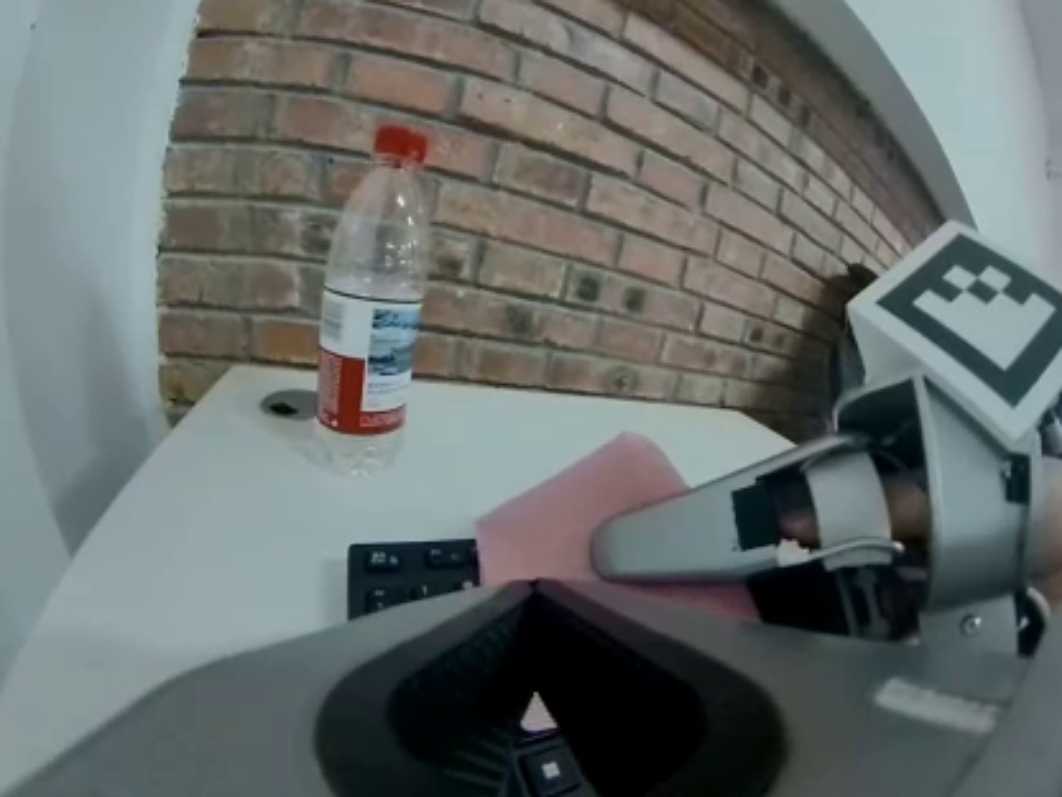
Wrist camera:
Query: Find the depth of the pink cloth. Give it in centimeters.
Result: Approximately 17.0 centimetres
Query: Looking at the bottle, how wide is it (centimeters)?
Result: Approximately 5.8 centimetres
